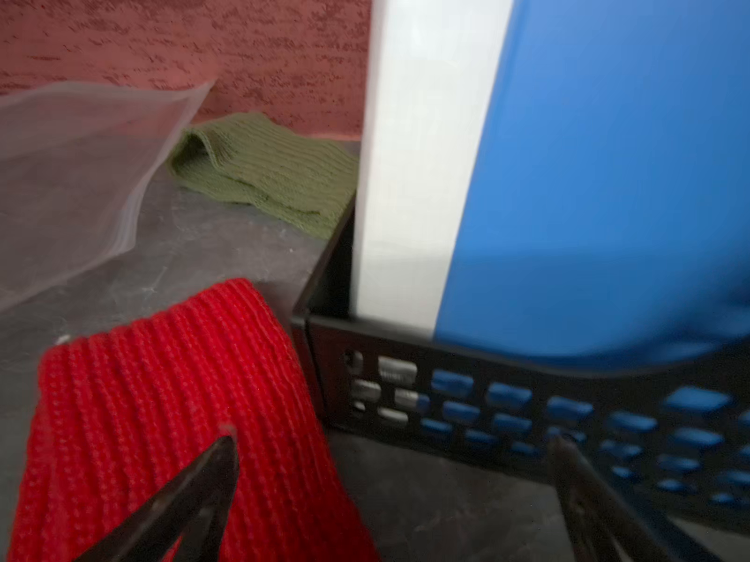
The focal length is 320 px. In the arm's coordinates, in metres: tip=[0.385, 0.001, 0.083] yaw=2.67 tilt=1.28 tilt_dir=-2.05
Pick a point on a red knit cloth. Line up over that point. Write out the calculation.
Red knit cloth: at (167, 413)
Spot straight below the gripper: (390, 518)
Offset right in the picture: about -0.108 m
Offset up in the picture: about 0.032 m
Picture right, in the arm's axes = (cos(yaw), sin(yaw)) = (cos(2.67), sin(2.67)) = (-0.891, 0.454)
Picture up, in the arm's axes = (-sin(yaw), cos(yaw)) = (-0.454, -0.891)
Move = offset right * picture right + offset up * picture up = -0.108 * (-0.891, 0.454) + 0.032 * (-0.454, -0.891) = (0.082, -0.078) m
New position = tip + move = (0.385, 0.001) + (0.082, -0.078) = (0.467, -0.077) m
Distance to move = sqrt(0.082^2 + (-0.078)^2) = 0.113 m
Lined up already (within 0.02 m)? 0.113 >= 0.02, so no
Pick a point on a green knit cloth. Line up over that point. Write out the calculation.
Green knit cloth: at (268, 170)
Spot straight below the gripper: (390, 518)
Offset right in the picture: about -0.121 m
Offset up in the picture: about 0.251 m
Picture right, in the arm's axes = (cos(yaw), sin(yaw)) = (cos(2.67), sin(2.67)) = (-0.891, 0.454)
Picture up, in the arm's axes = (-sin(yaw), cos(yaw)) = (-0.454, -0.891)
Move = offset right * picture right + offset up * picture up = -0.121 * (-0.891, 0.454) + 0.251 * (-0.454, -0.891) = (-0.006, -0.279) m
New position = tip + move = (0.385, 0.001) + (-0.006, -0.279) = (0.379, -0.278) m
Distance to move = sqrt((-0.006)^2 + (-0.279)^2) = 0.279 m
Lined up already (within 0.02 m)? 0.279 >= 0.02, so no
